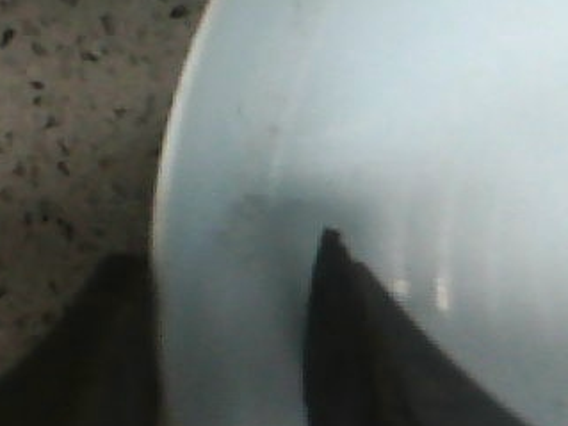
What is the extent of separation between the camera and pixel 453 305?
13.0 cm

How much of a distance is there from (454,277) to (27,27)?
7.2 cm

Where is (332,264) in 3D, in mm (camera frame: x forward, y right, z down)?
(120, 6, 7)

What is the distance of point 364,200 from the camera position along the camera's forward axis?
0.127 meters

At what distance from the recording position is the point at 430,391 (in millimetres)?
90

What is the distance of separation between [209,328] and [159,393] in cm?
1.1

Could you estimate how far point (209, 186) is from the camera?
0.121 m

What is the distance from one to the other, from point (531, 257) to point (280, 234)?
37 millimetres

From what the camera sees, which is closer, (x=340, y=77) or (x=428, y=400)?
(x=428, y=400)

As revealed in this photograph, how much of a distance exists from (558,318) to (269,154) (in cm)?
4.9

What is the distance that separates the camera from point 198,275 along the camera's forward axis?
0.403 feet

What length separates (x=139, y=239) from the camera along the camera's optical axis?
0.126 m

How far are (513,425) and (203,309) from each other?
5.1cm

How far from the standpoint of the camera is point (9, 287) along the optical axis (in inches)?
4.93

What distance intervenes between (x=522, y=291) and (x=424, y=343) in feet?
0.113

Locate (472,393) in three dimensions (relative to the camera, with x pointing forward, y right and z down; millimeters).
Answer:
(91, 19, 18)

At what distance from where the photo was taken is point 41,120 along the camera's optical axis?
12.4 cm

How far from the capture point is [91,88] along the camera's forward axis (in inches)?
4.87

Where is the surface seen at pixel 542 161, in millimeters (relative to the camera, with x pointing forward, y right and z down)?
(129, 37, -8)

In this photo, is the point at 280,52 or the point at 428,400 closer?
the point at 428,400

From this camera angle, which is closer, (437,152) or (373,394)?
(373,394)
